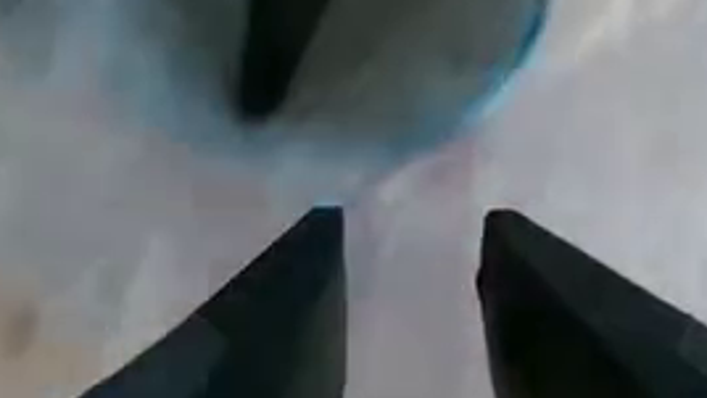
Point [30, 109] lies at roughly 23.6 cm from the camera.
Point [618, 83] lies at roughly 24.8 cm from the camera.
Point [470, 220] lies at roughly 22.9 cm from the camera.
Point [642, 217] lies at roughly 23.2 cm from the camera.
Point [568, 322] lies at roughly 7.8 cm from the camera.
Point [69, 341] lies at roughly 21.6 cm from the camera.
